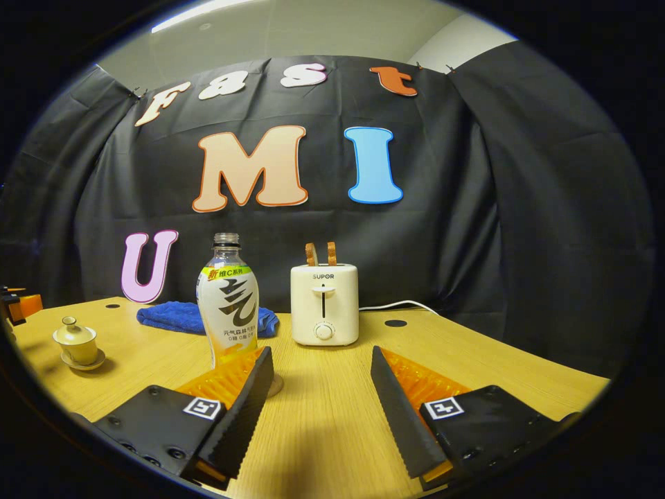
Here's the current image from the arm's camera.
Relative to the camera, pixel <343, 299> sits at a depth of thirty-eight centimetres.
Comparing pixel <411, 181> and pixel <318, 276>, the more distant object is pixel <411, 181>.
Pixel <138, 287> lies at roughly fifty-five centimetres from the camera.
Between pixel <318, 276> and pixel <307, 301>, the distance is six centimetres.
